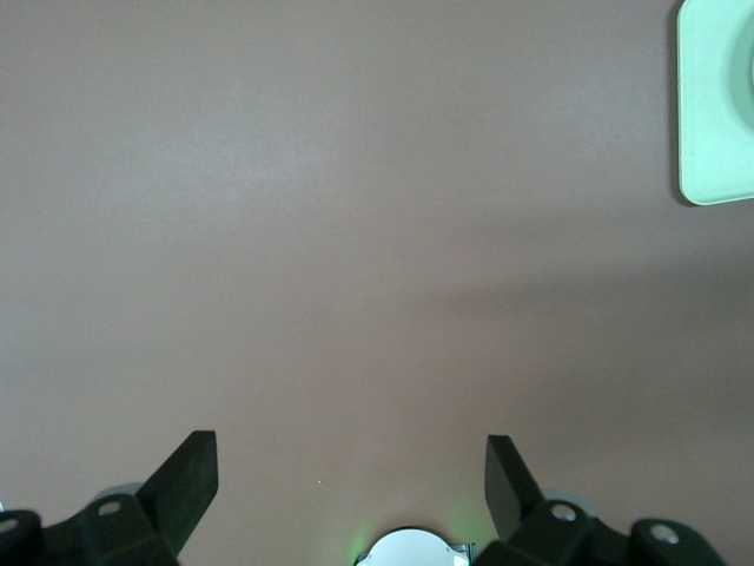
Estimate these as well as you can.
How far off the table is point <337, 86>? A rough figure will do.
approx. 0cm

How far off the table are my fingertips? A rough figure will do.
approx. 49cm

